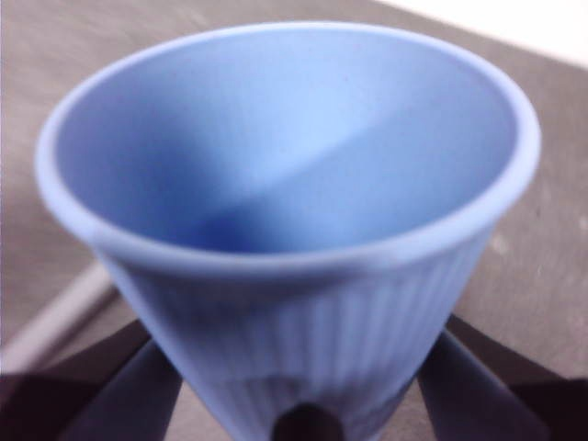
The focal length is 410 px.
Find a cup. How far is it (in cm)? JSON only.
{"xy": [288, 190], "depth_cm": 12.6}
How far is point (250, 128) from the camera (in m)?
0.114
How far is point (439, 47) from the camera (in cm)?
9.0
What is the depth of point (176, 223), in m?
0.110
